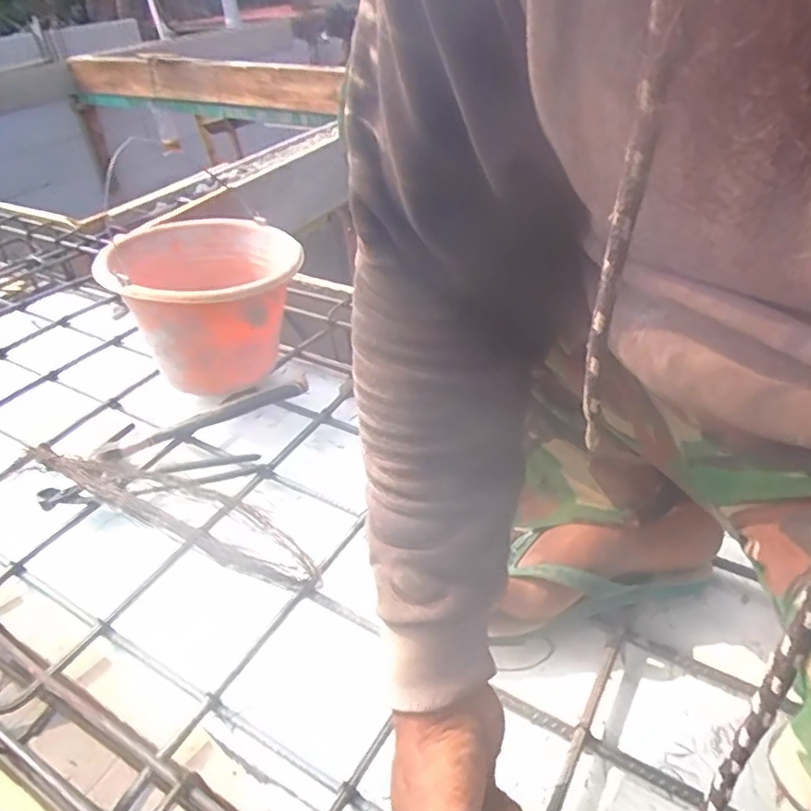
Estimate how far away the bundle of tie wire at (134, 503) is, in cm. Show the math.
Edge pixels: (38, 446), (316, 583)
Real span ≈ 32.8 cm
Span in the image = √((316 − 38)² + (583 − 446)²) = 310 px
Focal length ≈ 620 px
Distance = focal length × real span / span in the image = 620 × 32.8 / 310 = 65.6 cm
